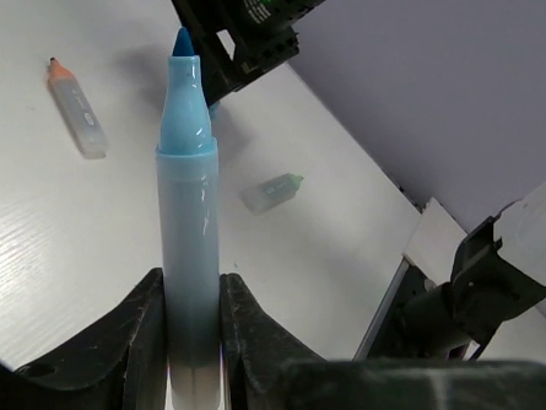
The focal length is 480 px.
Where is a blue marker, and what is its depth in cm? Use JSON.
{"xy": [188, 160], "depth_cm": 10.4}
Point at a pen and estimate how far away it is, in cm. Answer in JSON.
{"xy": [73, 103], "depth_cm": 40.4}
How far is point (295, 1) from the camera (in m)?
0.384
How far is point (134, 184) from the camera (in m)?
0.411
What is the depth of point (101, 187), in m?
0.389
